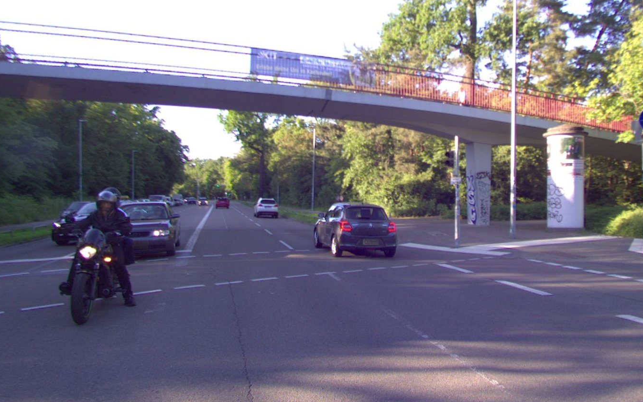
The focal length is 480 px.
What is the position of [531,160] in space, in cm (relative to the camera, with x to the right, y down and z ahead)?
(1422, -267, 3101)

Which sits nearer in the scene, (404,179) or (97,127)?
(404,179)

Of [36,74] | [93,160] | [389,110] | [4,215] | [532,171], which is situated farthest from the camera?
[93,160]

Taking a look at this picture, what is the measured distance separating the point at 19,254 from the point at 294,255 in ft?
25.6

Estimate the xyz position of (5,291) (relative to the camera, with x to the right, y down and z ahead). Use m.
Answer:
(-5.02, 1.40, 8.14)

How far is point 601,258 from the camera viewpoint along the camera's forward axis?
12061mm

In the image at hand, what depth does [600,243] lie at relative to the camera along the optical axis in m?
14.3

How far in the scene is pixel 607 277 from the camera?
29.0ft

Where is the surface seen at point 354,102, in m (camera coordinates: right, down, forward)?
(1.36, -3.90, 19.22)

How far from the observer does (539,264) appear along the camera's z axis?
11.1 meters

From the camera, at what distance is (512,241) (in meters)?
15.2

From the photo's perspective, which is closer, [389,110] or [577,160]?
[577,160]

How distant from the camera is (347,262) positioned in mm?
11331

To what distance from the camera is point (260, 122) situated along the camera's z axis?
245ft

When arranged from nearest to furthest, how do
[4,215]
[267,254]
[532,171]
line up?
[267,254], [4,215], [532,171]

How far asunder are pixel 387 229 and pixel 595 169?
2205cm

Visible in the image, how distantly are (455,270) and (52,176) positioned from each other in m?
41.2

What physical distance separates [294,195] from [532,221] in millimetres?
37463

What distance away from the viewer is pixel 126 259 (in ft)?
24.3

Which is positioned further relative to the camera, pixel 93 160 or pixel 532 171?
pixel 93 160

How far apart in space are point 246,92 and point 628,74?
14673 mm

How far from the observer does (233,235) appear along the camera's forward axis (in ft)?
60.5

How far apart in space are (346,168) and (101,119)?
37.2 meters
